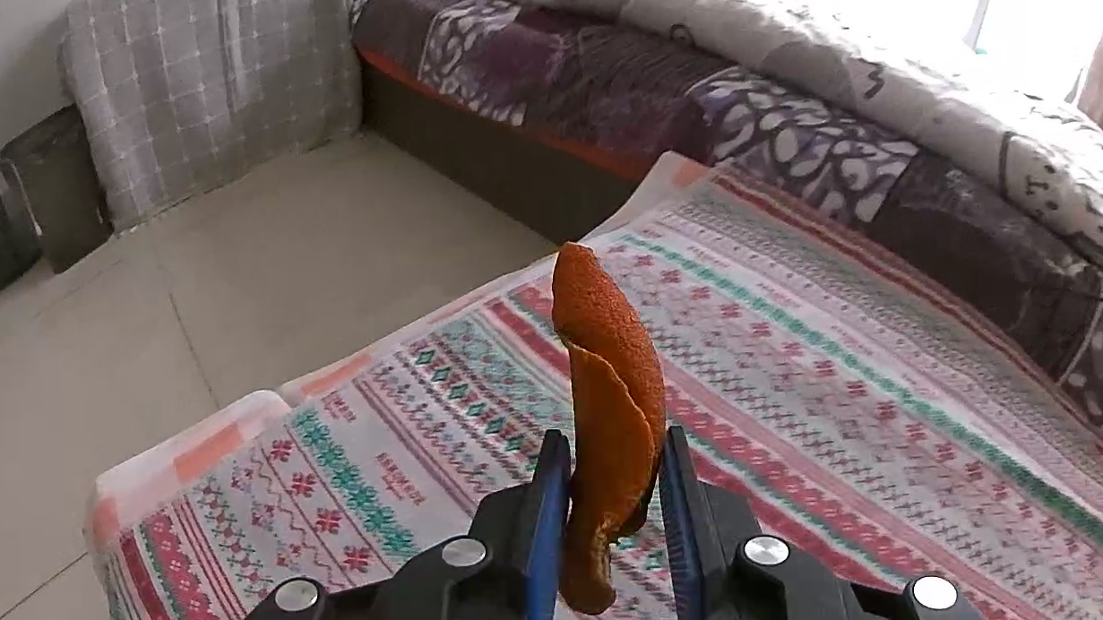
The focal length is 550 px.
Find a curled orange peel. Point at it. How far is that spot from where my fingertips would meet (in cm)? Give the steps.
Where the fingertips would meet: at (614, 456), depth ≈ 13.1 cm
Curled orange peel: at (608, 401), depth ≈ 11.0 cm
Ahead = object depth - fingertip depth = 11.0 - 13.1 = -2.1 cm
Right of the fingertips ≈ -0.1 cm
Down from the fingertips ≈ -1.7 cm
Distance = √(ahead² + right² + down²) = √((-2.1)² + (-0.1)² + (-1.7)²) = 2.7 cm
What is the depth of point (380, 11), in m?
0.970
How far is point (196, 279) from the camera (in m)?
0.771
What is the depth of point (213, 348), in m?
0.678
